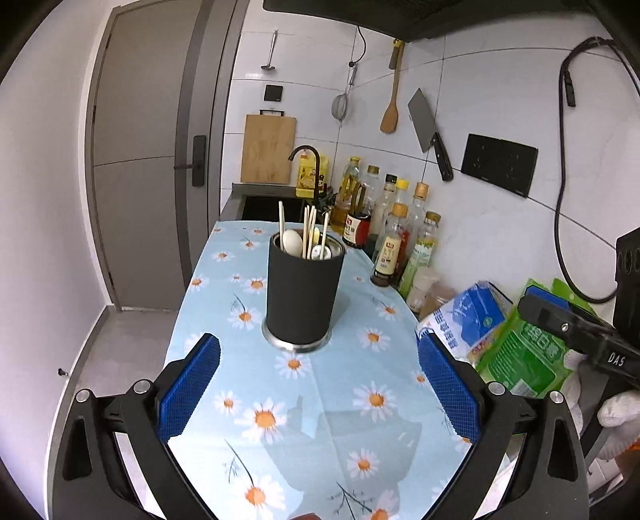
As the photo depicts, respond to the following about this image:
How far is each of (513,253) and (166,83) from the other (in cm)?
155.4

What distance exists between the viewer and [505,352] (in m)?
0.284

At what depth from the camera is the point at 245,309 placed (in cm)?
44.3

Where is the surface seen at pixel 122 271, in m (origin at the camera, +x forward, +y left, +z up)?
(1.268, 1.343, -0.021)

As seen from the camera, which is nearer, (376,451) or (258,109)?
(376,451)

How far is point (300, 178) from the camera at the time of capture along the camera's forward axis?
1.210 meters

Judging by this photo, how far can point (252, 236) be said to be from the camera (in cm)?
73.1

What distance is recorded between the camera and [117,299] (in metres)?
1.350

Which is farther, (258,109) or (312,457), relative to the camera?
(258,109)

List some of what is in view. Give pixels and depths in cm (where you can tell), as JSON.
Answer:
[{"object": "green bag", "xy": [528, 352]}, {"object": "black utensil holder", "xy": [302, 294], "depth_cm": 32.7}, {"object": "cutting board", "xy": [269, 149], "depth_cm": 113.4}, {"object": "daisy-print cloth", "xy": [320, 404], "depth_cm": 29.4}, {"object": "cleaver", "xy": [430, 132], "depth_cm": 49.2}, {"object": "blue bag", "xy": [468, 316], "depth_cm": 36.1}]

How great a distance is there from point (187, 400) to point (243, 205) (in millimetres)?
1031

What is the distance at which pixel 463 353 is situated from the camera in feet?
1.150

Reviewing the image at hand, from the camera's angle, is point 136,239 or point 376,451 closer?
point 376,451

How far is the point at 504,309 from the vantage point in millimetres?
307

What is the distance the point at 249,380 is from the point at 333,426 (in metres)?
0.131

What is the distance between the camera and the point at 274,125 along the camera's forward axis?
3.535 feet

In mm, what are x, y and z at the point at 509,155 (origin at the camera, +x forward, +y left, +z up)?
(302, -323, 195)

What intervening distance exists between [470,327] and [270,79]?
4.276ft
